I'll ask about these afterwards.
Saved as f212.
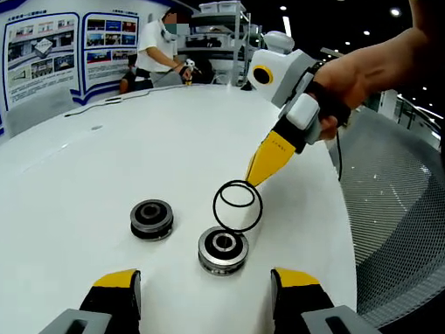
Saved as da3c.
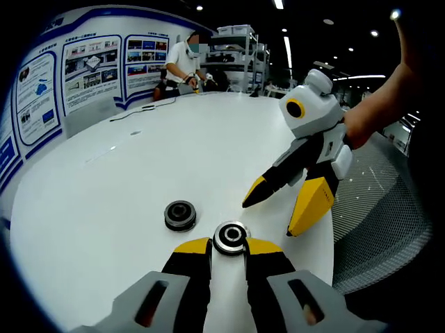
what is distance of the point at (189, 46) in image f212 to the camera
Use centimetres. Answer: Maybe 227.3 cm.
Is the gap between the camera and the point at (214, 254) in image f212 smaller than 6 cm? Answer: no
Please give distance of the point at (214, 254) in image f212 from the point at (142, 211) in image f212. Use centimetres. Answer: Straight line: 7.8 cm.
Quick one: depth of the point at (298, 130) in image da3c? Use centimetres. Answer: Roughly 17.7 cm.
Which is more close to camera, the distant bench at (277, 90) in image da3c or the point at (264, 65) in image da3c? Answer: Going with the point at (264, 65) in image da3c.
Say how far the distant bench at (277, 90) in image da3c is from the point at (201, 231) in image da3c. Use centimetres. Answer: I'd say 473.9 cm.
